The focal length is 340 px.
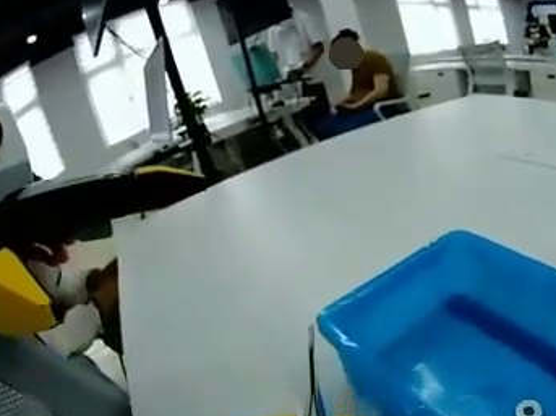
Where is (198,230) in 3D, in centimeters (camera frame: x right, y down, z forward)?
(-12.2, 3.3, 51.5)

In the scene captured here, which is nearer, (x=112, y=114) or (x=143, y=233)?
(x=143, y=233)

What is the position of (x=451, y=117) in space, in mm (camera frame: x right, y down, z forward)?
(419, -238, 752)

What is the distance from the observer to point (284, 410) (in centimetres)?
18.2

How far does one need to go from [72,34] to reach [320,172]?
14.144ft

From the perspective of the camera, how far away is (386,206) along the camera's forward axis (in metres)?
0.40

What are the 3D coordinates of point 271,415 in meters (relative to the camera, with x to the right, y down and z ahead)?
(-0.006, 0.125, 0.182)

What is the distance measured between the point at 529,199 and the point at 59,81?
4527 millimetres

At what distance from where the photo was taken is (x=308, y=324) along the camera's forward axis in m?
0.25

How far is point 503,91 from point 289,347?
9.335ft

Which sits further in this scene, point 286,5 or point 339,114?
point 339,114

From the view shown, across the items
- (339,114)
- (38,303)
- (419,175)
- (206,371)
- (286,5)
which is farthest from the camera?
(339,114)

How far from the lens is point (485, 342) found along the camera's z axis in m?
0.17

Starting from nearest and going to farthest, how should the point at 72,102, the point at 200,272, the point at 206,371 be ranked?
the point at 206,371
the point at 200,272
the point at 72,102

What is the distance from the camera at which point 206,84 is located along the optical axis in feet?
13.45

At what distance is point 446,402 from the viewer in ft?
0.48

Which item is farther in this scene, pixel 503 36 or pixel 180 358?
pixel 503 36

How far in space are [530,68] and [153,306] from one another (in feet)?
9.07

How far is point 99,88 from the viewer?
3584 mm

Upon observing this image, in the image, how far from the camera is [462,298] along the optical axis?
0.21 meters

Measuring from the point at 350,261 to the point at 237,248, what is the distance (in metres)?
0.15

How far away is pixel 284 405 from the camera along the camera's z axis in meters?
0.19

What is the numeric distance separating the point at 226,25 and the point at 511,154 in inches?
75.82
